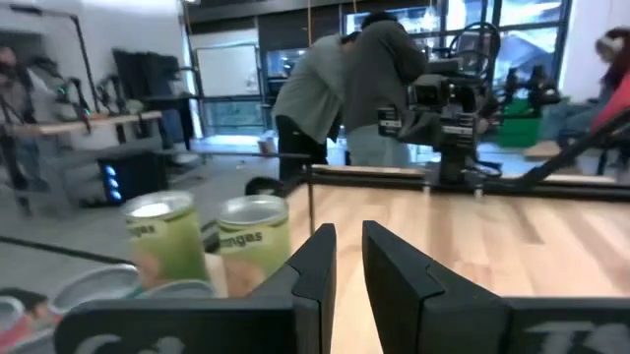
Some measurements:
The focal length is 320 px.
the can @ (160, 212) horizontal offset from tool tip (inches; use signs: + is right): -6.2
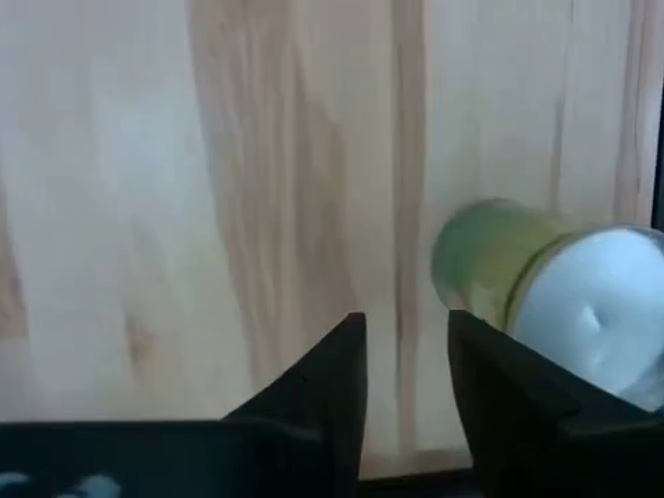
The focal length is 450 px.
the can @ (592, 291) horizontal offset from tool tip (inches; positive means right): 2.1
